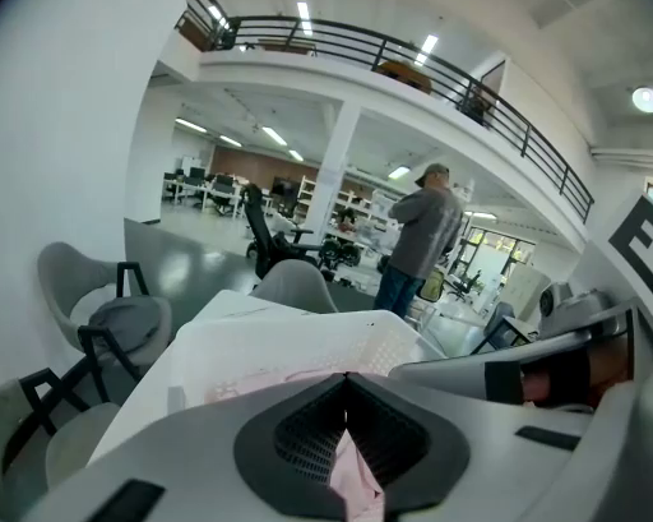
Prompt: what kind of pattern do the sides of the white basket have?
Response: rows of small holes

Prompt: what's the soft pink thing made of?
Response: fabric

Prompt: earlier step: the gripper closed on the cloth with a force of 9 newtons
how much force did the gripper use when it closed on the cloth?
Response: 9 newtons

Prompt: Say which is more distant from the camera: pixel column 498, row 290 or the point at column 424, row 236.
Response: pixel column 498, row 290

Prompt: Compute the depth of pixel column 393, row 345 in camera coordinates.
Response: 34 centimeters

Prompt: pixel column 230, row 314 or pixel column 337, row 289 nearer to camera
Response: pixel column 230, row 314

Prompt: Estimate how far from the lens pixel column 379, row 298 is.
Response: 154 centimeters

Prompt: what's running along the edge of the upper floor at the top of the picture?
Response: a black metal railing

